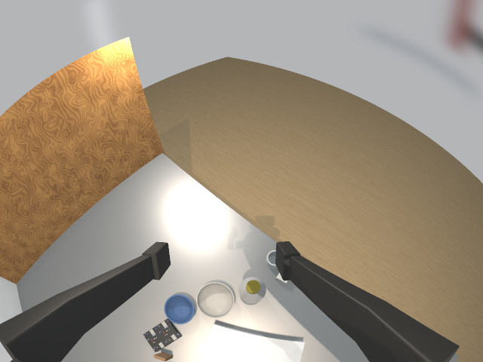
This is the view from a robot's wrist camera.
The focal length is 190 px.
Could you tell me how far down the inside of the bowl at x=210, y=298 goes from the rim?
0.028 m
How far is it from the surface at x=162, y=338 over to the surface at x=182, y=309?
0.116 m
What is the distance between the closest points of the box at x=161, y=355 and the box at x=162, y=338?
0.009 m
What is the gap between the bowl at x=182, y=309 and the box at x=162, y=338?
0.009 m
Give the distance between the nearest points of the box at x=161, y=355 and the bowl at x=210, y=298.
0.175 m
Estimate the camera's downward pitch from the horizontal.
51°
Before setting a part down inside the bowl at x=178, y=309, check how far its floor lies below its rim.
0.029 m
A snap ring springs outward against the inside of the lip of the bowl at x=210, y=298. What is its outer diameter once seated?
0.102 m
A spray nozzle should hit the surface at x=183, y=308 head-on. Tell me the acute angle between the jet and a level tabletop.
90°
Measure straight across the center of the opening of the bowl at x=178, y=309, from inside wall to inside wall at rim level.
0.084 m
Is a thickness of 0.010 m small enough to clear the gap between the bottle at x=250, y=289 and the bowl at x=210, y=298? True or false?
True
